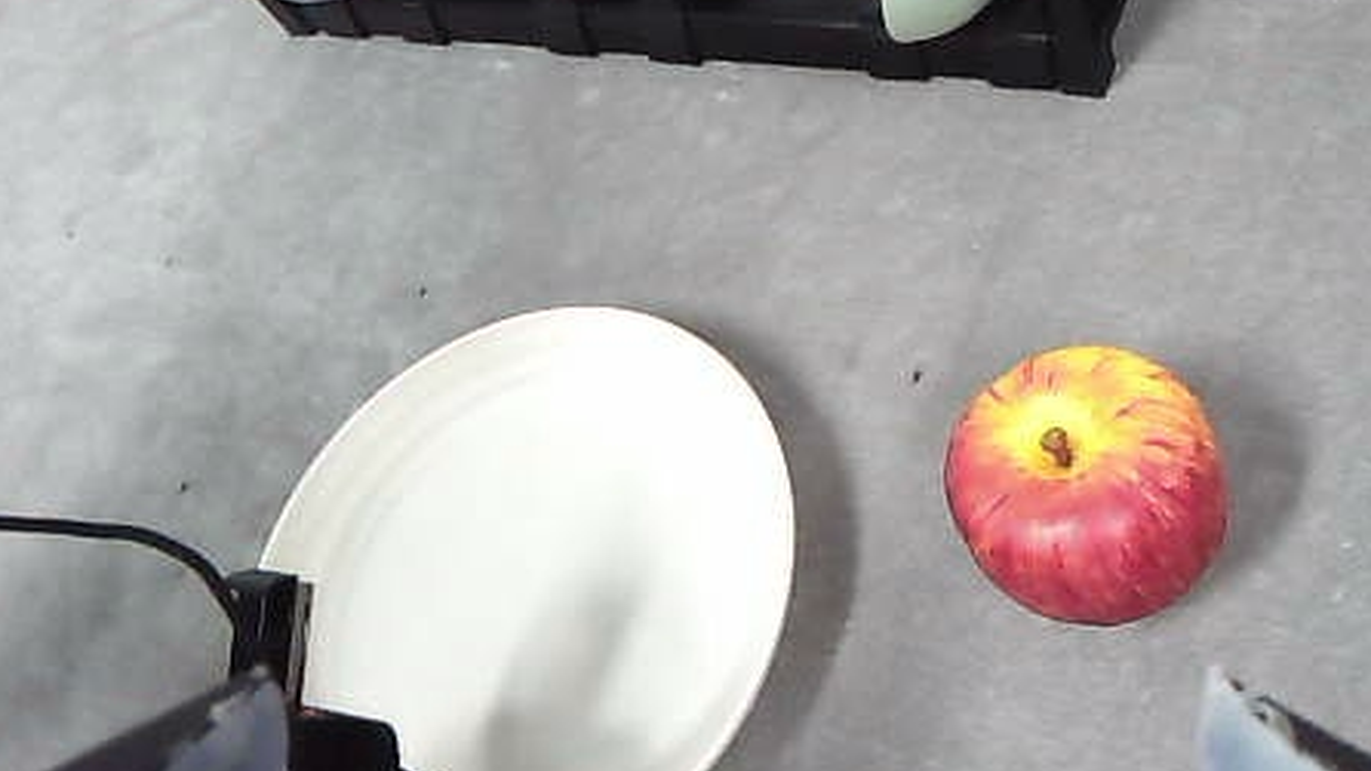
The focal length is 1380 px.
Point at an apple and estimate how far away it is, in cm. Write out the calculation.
Location: (1086, 474)
Endpoints: (1027, 360), (1152, 610)
Span in the image = √((1152 - 1027)² + (610 - 360)²) = 280 px
Real span ≈ 7.3 cm
Distance from the camera = focal length × real span / span in the image = 1380 × 7.3 / 280 = 36.0 cm
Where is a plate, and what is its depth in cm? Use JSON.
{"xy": [545, 536], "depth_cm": 47.9}
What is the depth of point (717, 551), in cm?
45.1
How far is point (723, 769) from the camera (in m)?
0.418
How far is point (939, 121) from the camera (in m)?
0.497
